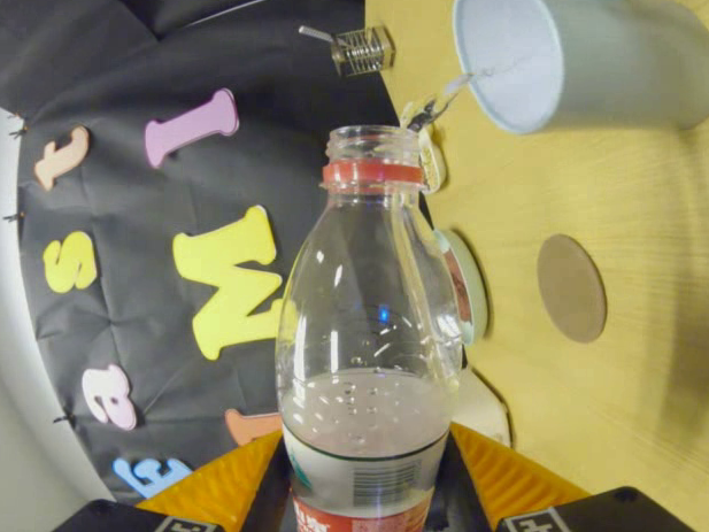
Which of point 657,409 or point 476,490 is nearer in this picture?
point 476,490

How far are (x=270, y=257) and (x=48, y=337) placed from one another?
0.879 m

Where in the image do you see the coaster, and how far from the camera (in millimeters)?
[571, 287], 274 millimeters

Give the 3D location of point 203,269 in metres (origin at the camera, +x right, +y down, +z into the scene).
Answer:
(-0.375, 0.007, 0.889)

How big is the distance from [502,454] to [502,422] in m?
0.450

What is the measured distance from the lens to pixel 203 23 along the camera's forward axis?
835mm

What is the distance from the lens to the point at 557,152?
24.3cm

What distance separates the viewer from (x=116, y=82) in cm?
85.5

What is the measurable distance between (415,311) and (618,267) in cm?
19.7

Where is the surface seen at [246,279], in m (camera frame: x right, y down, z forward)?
(-0.258, 0.036, 0.874)

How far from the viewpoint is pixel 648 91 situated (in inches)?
2.99

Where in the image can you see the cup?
[584, 48]

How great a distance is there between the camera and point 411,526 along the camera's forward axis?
0.342 feet

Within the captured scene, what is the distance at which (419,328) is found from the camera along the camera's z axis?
0.098 metres

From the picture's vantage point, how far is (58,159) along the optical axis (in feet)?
2.833

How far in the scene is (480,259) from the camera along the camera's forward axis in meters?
0.466

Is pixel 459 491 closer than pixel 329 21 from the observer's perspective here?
Yes

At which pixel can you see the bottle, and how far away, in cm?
(365, 337), 9.7 cm

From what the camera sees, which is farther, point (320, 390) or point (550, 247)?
point (550, 247)

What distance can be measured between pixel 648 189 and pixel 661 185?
1.1 cm
